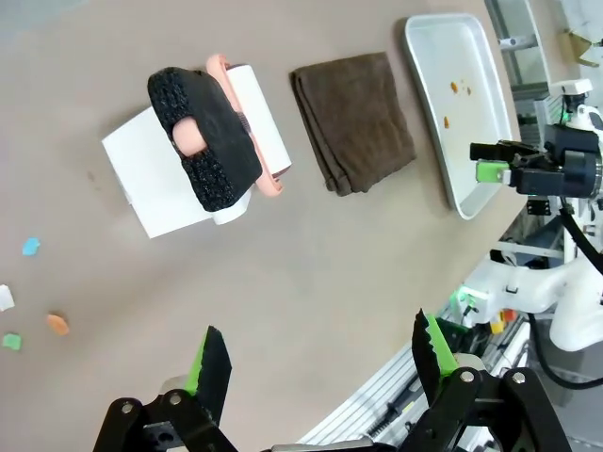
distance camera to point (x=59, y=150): 24 cm
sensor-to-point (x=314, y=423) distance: 45 cm
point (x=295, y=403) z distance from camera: 43 cm
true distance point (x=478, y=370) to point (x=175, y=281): 29 cm
